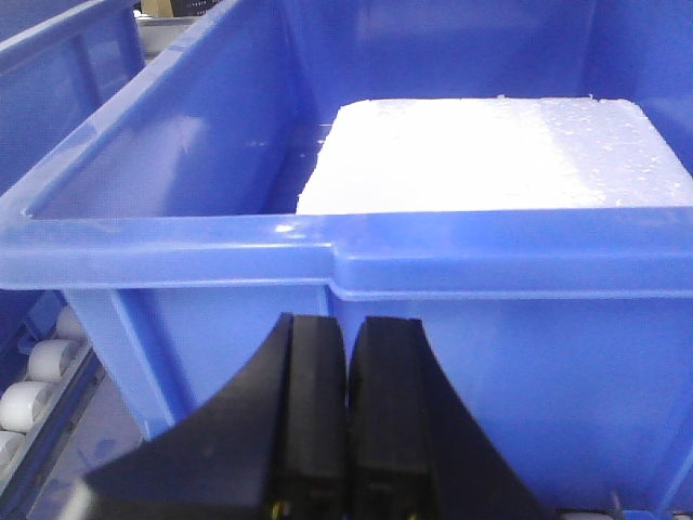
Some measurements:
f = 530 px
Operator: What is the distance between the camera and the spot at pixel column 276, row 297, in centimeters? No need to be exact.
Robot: 17 cm
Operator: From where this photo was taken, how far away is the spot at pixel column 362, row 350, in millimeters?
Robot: 99 mm
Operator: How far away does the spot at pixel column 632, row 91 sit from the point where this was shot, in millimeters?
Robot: 451 mm
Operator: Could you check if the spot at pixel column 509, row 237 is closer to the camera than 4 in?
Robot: no
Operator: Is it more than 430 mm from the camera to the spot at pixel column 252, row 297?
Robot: no
